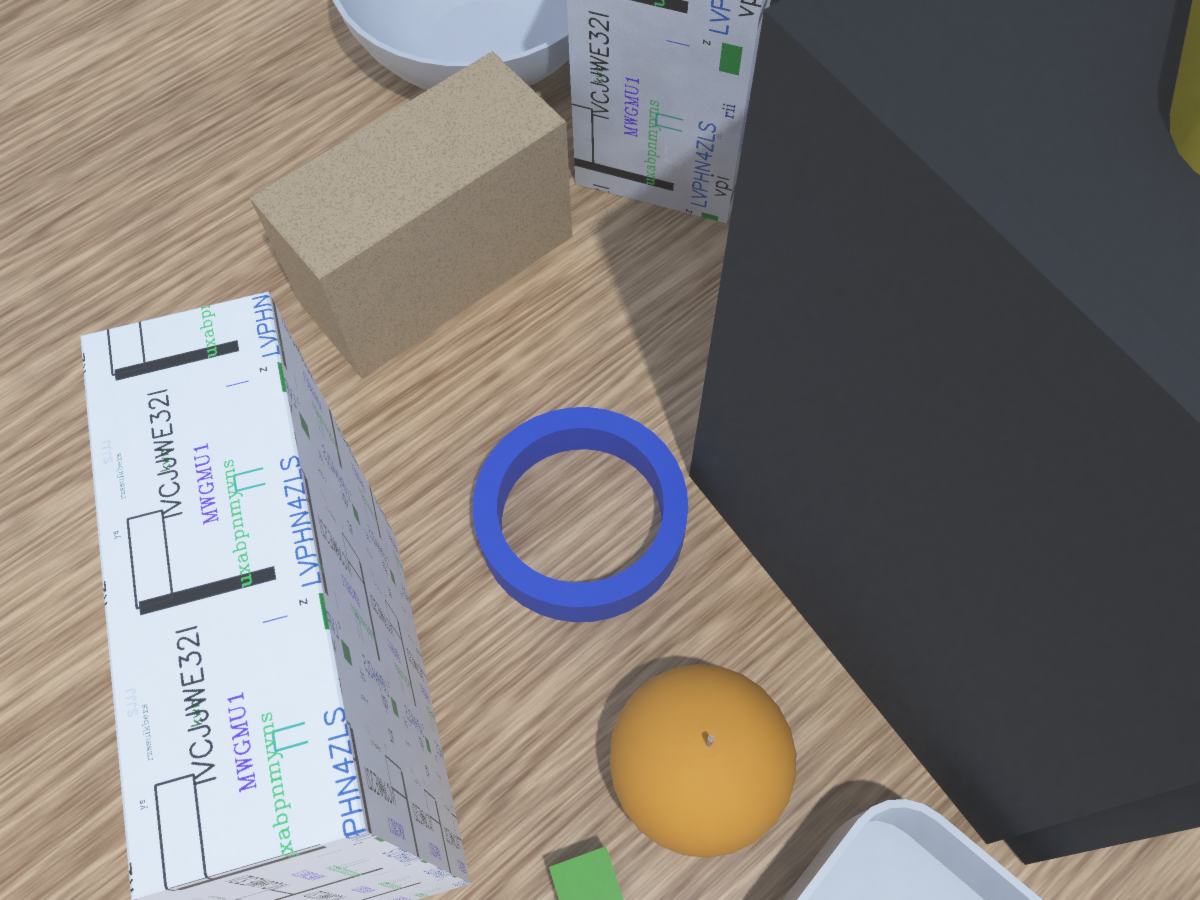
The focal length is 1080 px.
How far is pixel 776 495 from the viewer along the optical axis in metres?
0.437

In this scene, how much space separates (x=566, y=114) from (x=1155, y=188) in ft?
1.397

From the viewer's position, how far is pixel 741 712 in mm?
410

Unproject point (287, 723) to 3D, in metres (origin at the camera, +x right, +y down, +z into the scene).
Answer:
(-0.077, 0.067, 0.266)

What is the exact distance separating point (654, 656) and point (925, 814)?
0.435 feet

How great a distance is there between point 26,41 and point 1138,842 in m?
0.727

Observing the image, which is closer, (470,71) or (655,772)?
(655,772)

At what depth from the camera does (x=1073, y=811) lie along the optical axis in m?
0.363

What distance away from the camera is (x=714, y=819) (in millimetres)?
399

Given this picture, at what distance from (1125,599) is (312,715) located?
204 millimetres

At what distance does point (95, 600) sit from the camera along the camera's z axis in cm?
49.9

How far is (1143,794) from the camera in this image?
0.316 m

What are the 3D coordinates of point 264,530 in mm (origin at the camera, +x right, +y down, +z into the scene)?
(-89, 21, 288)

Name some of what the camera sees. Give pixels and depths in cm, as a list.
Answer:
- box (422,211): 48.0 cm

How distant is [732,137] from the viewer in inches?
20.67

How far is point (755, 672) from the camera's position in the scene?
18.98 inches

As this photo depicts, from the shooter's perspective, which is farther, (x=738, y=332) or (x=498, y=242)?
(x=498, y=242)

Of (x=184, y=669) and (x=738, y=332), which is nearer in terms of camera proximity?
(x=184, y=669)
